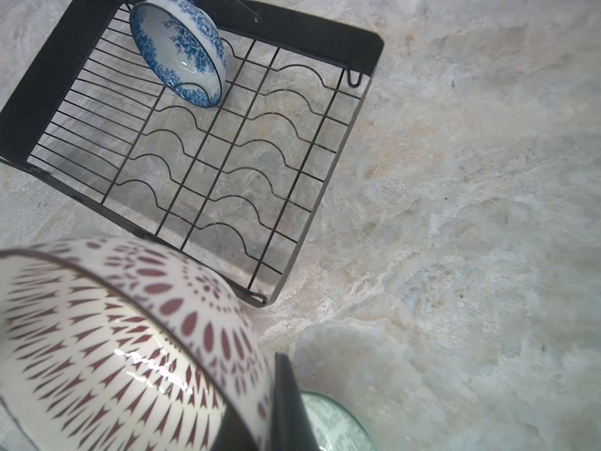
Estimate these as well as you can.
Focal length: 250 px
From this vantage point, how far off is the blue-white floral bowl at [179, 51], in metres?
about 0.306 metres

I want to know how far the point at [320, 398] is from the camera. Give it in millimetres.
about 210 millimetres

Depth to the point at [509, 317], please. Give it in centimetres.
about 28.5 centimetres

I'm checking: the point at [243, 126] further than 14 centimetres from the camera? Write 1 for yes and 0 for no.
1

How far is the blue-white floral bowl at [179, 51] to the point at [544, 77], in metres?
about 0.437 metres

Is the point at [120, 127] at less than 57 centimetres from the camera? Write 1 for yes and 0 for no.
1

